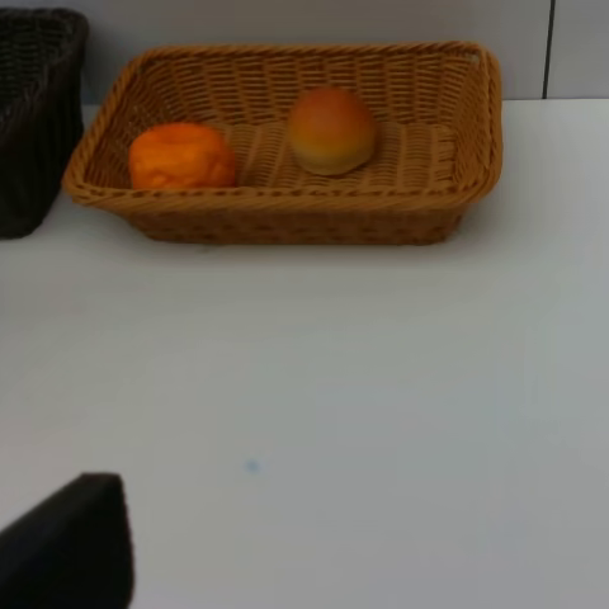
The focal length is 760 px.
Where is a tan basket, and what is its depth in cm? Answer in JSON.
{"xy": [432, 94], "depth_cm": 61.7}
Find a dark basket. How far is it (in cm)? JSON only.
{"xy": [37, 45], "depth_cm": 61.4}
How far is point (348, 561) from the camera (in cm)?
38.8
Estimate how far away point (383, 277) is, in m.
0.52
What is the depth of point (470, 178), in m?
0.51
